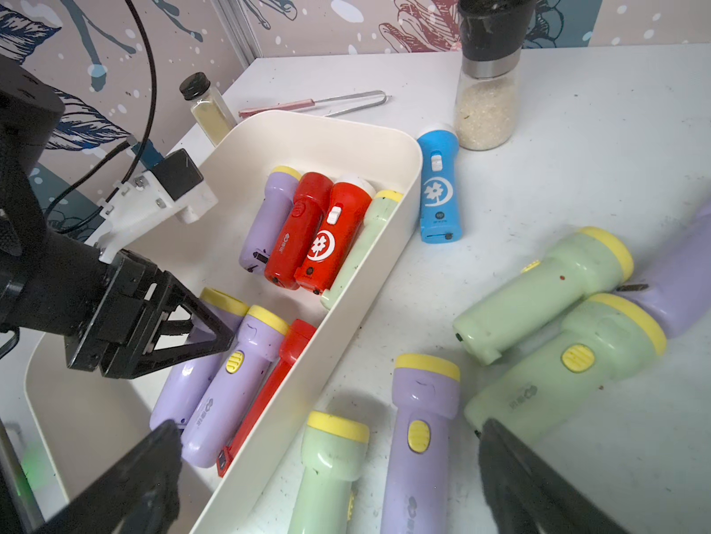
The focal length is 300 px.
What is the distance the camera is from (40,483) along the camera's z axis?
0.27 metres

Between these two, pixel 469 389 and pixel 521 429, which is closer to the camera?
pixel 521 429

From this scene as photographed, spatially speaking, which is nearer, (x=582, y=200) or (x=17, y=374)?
(x=582, y=200)

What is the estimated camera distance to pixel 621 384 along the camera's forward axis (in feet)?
0.72

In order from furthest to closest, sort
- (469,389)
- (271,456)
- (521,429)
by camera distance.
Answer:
(469,389)
(271,456)
(521,429)

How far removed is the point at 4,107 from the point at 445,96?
0.43 m

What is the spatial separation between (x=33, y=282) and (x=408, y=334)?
0.26 m

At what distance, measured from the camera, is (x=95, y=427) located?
243mm

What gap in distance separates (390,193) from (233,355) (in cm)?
19.4

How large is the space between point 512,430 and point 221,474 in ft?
0.64

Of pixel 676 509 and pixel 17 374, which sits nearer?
pixel 676 509

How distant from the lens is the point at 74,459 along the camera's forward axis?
0.675 ft

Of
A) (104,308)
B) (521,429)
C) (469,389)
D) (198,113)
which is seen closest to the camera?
(104,308)

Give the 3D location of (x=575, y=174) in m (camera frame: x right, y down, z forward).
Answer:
(0.210, -0.083, 0.308)

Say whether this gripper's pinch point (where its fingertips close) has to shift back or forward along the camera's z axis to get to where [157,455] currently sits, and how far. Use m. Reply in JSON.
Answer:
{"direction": "back", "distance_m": 0.017}

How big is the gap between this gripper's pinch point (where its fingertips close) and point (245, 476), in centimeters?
13.3

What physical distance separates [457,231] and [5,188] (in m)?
0.30

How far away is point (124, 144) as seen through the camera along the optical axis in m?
0.49

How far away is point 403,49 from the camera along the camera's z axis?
53.3 cm

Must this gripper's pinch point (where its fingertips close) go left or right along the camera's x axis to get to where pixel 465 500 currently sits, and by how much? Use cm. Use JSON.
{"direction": "right", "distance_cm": 7.8}

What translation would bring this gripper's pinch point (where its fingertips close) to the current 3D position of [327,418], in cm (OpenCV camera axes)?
(-1.2, 4.6, 10.9)

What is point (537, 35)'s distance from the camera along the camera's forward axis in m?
0.44

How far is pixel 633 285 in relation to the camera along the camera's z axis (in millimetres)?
220

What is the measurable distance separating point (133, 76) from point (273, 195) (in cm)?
43.4

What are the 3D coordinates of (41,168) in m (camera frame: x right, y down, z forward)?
(-0.511, -0.149, 0.441)

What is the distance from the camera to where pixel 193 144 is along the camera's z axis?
53.0cm

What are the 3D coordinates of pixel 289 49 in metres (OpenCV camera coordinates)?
(-0.144, -0.438, 0.633)
